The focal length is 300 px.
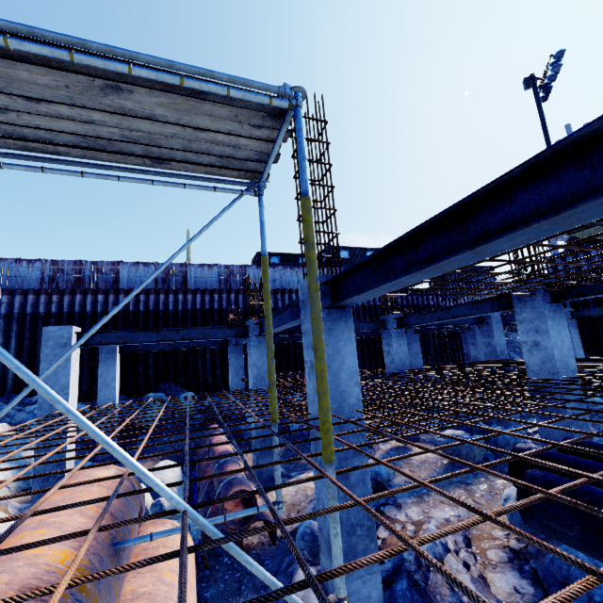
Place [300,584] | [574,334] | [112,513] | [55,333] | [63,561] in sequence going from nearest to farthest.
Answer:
1. [300,584]
2. [63,561]
3. [112,513]
4. [55,333]
5. [574,334]

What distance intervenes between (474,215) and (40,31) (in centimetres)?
324

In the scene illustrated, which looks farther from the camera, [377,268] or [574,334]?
[574,334]

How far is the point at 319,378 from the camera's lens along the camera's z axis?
222cm

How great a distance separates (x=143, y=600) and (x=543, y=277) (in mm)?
8534

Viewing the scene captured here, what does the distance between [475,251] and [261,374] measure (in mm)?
7569

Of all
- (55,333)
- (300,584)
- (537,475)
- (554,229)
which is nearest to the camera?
(300,584)

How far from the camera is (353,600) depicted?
3771 millimetres

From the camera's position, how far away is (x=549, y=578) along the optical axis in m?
3.96

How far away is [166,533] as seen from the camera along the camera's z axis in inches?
117

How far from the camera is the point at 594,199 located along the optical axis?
1442 mm

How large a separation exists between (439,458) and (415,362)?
868 cm

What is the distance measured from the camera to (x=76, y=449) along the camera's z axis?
138 inches

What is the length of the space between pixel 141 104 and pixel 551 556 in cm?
729

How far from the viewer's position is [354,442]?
416 centimetres

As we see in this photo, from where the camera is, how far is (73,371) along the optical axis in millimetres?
7520

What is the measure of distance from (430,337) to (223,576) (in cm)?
2147

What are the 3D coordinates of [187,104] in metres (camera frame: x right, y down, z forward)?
(-1.02, -1.77, 2.70)

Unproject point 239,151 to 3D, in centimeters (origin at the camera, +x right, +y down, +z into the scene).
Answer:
(-69, -169, 338)

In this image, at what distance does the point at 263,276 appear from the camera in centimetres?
381

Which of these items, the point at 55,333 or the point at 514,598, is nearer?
the point at 514,598

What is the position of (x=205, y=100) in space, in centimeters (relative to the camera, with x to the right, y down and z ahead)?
(-85, -179, 268)
